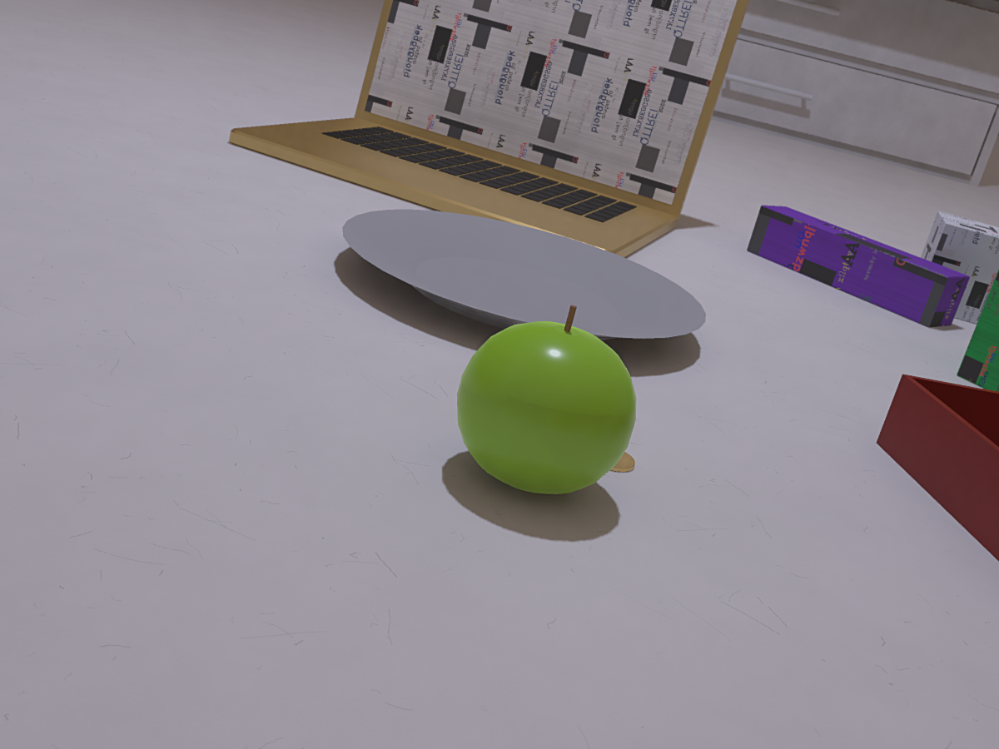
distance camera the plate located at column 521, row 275 0.754 m
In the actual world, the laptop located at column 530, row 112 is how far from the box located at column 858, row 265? 0.330 m
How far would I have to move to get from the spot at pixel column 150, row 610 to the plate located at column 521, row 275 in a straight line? 0.460 m
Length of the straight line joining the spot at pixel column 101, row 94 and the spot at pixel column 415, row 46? 0.291 m
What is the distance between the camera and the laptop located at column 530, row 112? 1.074 m
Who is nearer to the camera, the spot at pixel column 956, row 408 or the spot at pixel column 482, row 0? The spot at pixel column 956, row 408
